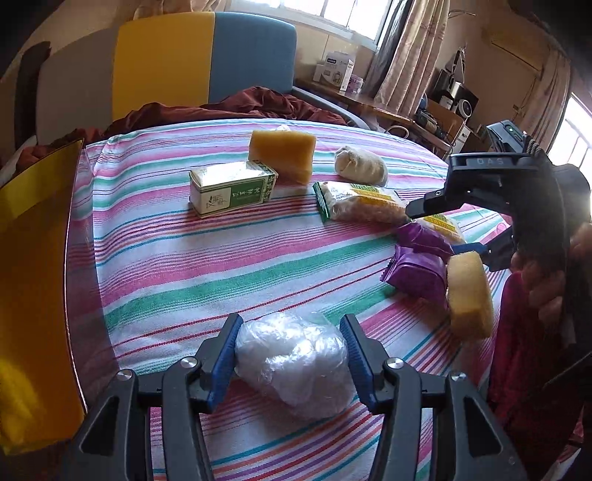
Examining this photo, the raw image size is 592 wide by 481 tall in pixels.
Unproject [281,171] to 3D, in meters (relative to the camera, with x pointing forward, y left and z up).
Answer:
(0.205, 0.009, 0.083)

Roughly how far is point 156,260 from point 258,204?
10.4cm

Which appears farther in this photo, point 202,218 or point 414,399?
point 202,218

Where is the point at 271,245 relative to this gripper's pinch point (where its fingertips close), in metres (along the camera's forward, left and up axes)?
(0.041, 0.014, 0.044)

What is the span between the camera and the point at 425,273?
0.493 ft

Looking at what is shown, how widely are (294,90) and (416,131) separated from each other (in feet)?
3.632

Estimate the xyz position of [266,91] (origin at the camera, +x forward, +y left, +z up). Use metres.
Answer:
(0.491, 0.065, 0.450)

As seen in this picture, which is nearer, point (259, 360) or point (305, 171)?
point (259, 360)

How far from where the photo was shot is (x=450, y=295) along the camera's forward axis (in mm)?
138

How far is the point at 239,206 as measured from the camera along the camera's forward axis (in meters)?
0.190

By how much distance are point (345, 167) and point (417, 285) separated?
0.547 ft

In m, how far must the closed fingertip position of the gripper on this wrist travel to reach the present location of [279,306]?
0.012

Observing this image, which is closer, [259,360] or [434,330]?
[259,360]

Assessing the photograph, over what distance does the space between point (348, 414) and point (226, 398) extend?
0.066 meters

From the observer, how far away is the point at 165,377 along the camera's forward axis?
0.063 metres

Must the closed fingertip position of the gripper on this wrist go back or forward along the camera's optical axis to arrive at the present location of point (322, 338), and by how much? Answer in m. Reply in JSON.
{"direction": "back", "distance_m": 0.032}

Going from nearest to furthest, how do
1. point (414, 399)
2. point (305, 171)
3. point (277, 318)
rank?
point (414, 399) < point (277, 318) < point (305, 171)

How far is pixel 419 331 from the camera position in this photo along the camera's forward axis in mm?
148

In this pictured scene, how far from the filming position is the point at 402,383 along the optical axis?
0.201 ft

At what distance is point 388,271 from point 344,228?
0.198 ft

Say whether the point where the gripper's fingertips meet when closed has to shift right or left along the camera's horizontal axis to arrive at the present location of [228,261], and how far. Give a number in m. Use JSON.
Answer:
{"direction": "left", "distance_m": 0.043}

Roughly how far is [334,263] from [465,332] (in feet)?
0.400

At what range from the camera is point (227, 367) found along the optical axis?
84 millimetres

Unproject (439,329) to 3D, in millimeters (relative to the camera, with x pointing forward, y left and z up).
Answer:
(153, -123, -59)

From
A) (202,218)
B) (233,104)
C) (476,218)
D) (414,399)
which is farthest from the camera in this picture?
(233,104)

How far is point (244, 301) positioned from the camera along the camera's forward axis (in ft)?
0.446

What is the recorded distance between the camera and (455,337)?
0.494 ft
